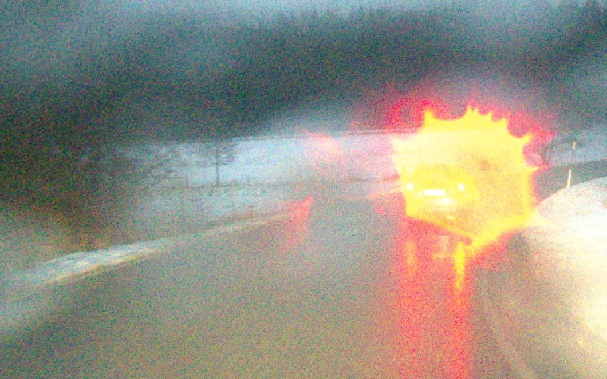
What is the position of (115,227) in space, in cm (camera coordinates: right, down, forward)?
(-399, 77, 2032)

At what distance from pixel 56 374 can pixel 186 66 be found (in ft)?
57.9

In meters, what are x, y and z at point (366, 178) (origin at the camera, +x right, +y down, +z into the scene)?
(1.53, -0.27, 22.60)

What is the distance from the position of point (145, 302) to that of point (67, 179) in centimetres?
981

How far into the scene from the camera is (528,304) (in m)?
10.6

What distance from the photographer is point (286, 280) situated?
41.1 ft

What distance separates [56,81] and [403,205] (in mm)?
9553

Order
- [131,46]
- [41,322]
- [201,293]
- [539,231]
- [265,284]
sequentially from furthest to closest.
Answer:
[131,46]
[539,231]
[265,284]
[201,293]
[41,322]

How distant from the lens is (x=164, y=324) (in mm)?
9132

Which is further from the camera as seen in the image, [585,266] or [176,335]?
[585,266]

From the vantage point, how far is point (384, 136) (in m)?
22.7

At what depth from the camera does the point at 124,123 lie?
2403cm

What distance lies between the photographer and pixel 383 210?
898 inches

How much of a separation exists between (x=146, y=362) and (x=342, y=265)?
7.31 meters

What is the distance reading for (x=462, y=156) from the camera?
879 inches

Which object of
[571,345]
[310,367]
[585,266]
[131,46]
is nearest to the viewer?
[310,367]

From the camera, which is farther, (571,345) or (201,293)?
(201,293)

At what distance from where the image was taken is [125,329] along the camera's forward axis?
8.88 metres

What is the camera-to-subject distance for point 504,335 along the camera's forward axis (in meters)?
8.60

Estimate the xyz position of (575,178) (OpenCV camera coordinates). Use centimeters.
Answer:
(1329, -49, 4431)

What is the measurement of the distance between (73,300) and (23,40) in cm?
1210

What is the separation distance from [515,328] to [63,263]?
8751 millimetres

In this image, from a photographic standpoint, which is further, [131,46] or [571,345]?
[131,46]
